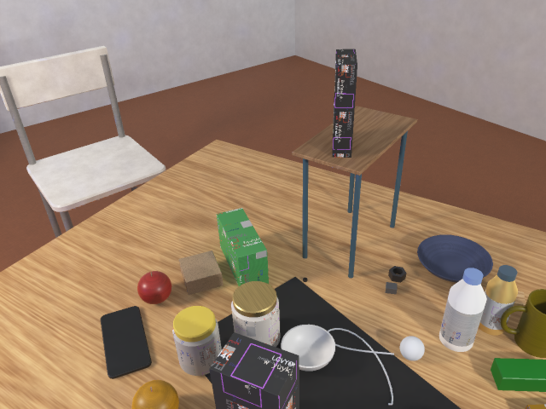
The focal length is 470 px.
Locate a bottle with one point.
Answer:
[498, 299]

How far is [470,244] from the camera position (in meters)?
1.083

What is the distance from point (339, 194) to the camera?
1.320 metres

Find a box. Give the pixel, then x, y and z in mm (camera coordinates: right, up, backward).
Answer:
(344, 102), at (127, 182, -847)

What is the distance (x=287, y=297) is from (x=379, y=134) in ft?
1.286

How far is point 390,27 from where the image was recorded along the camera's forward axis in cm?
355.1

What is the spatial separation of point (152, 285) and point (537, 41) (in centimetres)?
275.8

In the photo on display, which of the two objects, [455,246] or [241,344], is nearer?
[241,344]

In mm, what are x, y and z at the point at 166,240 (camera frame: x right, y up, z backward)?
(-262, -90, -1173)

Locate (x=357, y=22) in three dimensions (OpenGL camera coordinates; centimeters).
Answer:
(67.1, 145.4, -379.3)

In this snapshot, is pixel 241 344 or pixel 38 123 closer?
pixel 241 344

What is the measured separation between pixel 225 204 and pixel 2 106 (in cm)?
265.3

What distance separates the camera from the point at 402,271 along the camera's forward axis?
40.60 inches

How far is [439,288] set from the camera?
1.005 m

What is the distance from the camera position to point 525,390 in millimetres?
796

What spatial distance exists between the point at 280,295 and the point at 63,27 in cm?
300.8

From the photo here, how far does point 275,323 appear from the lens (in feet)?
2.778

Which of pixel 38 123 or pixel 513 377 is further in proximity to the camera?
pixel 38 123

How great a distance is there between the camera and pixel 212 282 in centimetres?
101.7
